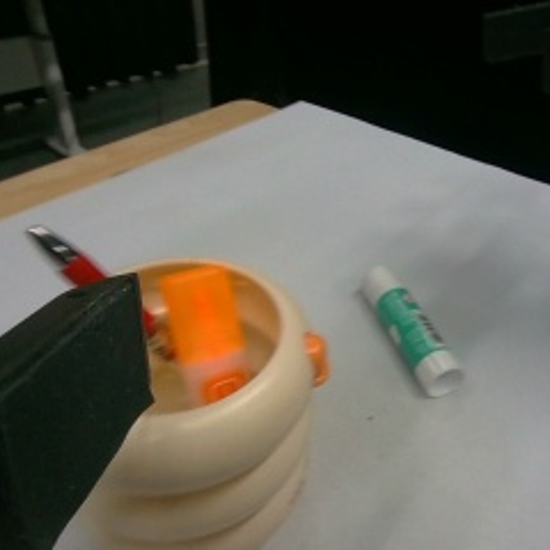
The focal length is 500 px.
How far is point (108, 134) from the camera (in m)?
1.920
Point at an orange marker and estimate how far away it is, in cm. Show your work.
Location: (202, 321)
Opposite edges: (169, 341), (239, 327)
Apparent span = sqrt((239 - 169)**2 + (341 - 327)**2) = 71 px
True span ~ 2.7 cm
Depth = focal length * true span / apparent span = 500 * 2.7 / 71 = 19.0 cm
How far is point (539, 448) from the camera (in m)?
0.270
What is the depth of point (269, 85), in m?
1.442
